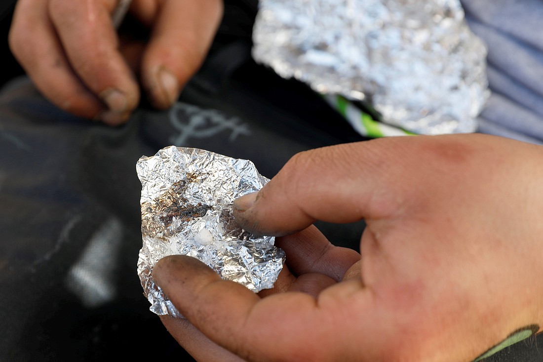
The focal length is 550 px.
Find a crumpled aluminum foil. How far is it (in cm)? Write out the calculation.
Pixel: (201, 219)
Edges: (158, 152), (253, 291)
Apparent size = √((253 - 158)² + (291 - 152)²) = 168 px
Actual size ≈ 6.8 cm
Depth = focal length · actual size / apparent size = 550 · 6.8 / 168 = 22.3 cm
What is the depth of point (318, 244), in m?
0.225
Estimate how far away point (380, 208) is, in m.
0.174
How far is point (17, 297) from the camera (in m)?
0.231
